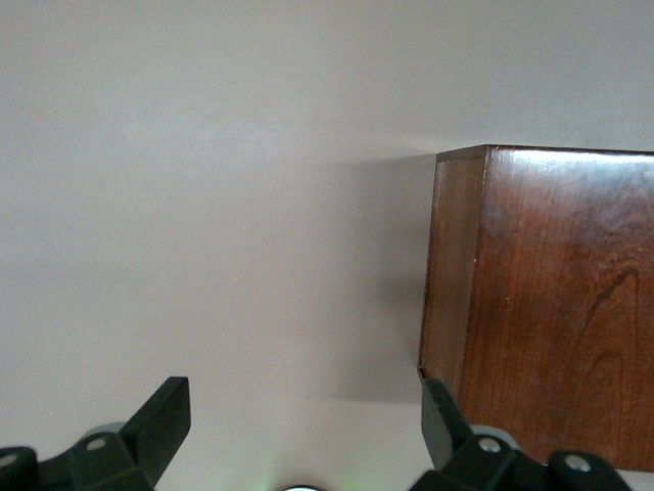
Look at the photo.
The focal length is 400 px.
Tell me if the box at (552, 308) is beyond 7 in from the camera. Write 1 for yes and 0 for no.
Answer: 1
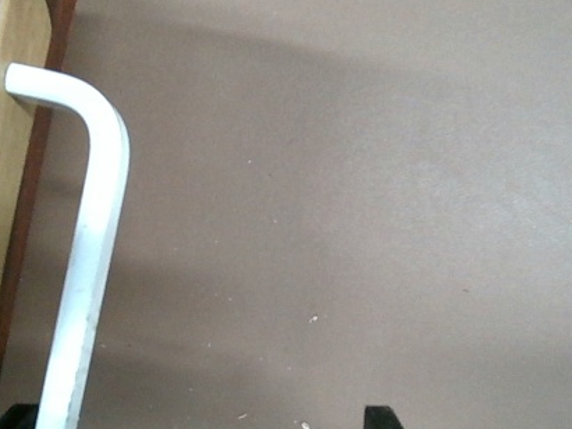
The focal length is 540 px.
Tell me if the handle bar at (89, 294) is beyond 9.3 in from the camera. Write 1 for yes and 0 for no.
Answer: 0
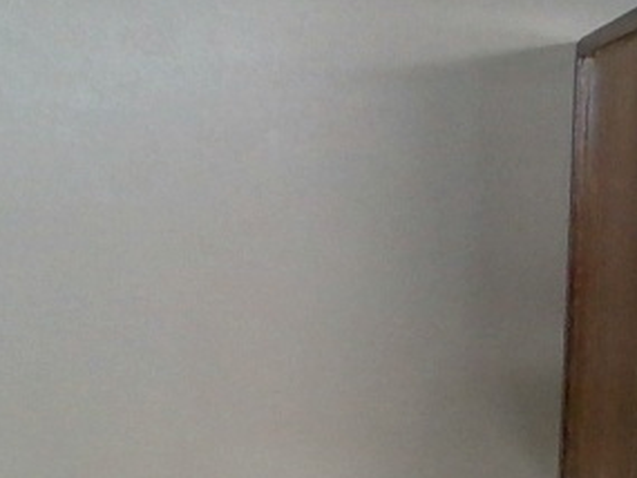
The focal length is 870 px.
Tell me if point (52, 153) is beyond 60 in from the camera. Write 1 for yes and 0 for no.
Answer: 0
